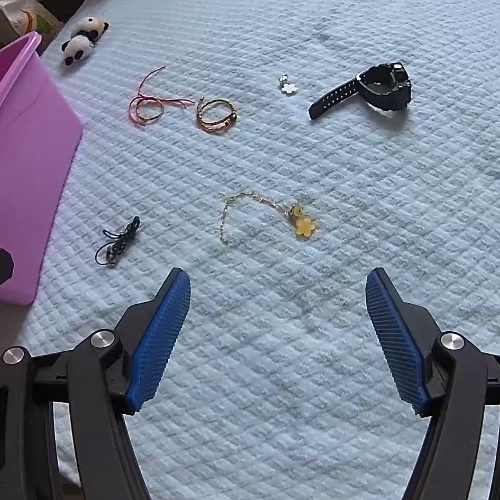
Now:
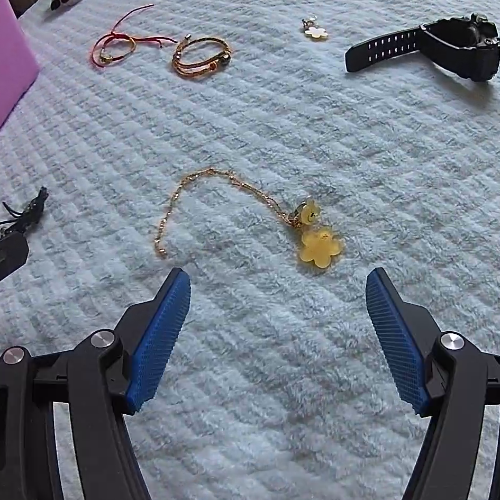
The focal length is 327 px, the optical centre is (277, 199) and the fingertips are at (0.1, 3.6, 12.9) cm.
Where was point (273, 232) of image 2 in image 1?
[281, 222]
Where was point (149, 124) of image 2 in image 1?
[195, 168]
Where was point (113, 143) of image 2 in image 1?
[174, 182]
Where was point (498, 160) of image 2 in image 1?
[405, 164]
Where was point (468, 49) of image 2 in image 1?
[385, 94]
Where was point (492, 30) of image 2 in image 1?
[403, 75]
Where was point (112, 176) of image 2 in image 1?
[181, 203]
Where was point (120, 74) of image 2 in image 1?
[161, 131]
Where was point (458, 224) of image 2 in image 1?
[377, 206]
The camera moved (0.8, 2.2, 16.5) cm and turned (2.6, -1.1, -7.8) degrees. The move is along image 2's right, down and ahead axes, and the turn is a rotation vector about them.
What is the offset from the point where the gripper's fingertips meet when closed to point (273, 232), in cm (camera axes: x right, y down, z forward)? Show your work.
Same point in image 1: (281, 222)
Lens distortion: small
Corrected for the turn = (281, 222) rotated by (-2.6, 1.1, 7.8) degrees = (283, 238)
Disparity in x = 283 − 273 = 10 px
Pixels from centre = 283 − 277 = 6 px
Depth = (focal length × move right − pixels from centre × move ahead) / disparity = (327 × 0.8 − 6 × 16.5) / 10 = (261.6 − 99) / 10 = 162.6 / 10 = 16.3 cm
Right of the camera = (x − centre x) × depth / focal length = (273 − 277) × 16.3 / 327 = -0.2 cm
Down from the camera = (y − centre y) × depth / focal length = (232 − 199) × 16.3 / 327 = 1.6 cm
From the fingertips = (right, down, depth) − fingertips = (-0.2, 1.6, 16.3) − (0.1, 3.6, 12.9) = (-0.3, -2.0, 3.4) cm
Between the fingers? no
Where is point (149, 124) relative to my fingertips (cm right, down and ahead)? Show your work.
Same point in image 1: (195, 168)
Lens distortion: too large to triangulate
Depth by eye ≈ 22.3 cm
Right of the camera ≈ -9.4 cm
Down from the camera ≈ -5.5 cm
From the fingertips = (right, down, depth) − fingertips = (-9.4, -5.5, 22.3) − (0.1, 3.6, 12.9) = (-9.5, -9.1, 9.4) cm
Between the fingers? no
